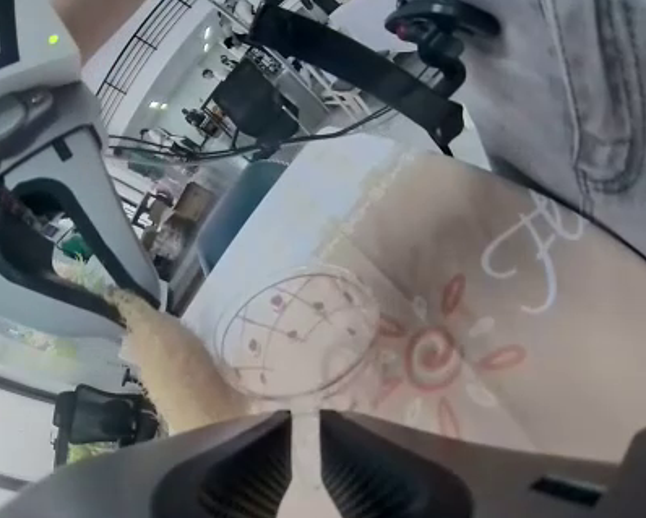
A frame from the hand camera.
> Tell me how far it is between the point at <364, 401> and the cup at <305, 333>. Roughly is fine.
4 inches
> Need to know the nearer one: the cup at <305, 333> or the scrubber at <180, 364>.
the scrubber
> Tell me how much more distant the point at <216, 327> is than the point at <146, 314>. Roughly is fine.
11 inches
